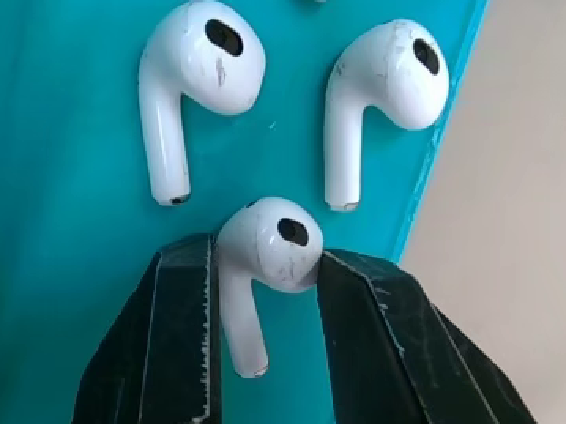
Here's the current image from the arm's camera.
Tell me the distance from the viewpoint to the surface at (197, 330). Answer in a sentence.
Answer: Its depth is about 6.8 centimetres.
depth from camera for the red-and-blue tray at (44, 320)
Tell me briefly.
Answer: Roughly 9.5 centimetres.
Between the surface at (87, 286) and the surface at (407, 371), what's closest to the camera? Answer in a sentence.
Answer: The surface at (407, 371) is the nearer one.
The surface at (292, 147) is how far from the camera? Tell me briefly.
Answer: Close to 10.1 centimetres.
